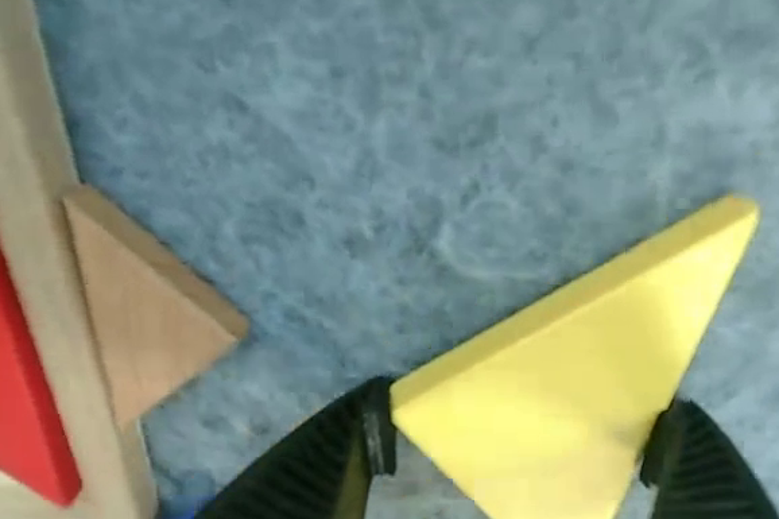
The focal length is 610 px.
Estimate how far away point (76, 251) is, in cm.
9.7
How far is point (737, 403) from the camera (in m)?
0.117
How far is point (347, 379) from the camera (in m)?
0.118
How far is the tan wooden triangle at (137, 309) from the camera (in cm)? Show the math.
Actual span ≈ 3.4 cm
Edges: (66, 211), (188, 379)
Span in pixels = √((188 - 66)² + (379 - 211)²) = 208 px
Depth = focal length · actual span / span in pixels = 610 · 3.4 / 208 = 10.0 cm
